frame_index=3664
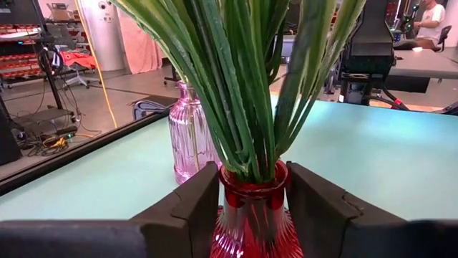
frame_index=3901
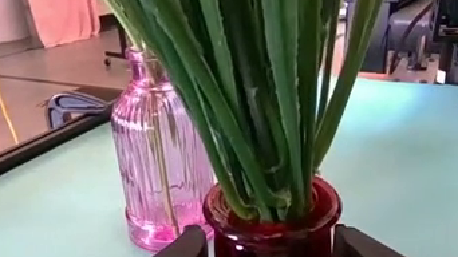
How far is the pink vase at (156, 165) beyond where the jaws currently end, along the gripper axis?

Around 5.8 inches

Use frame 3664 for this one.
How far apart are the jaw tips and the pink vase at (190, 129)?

Around 6.2 inches

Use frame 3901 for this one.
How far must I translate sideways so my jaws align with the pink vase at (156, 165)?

2.2 inches to the left

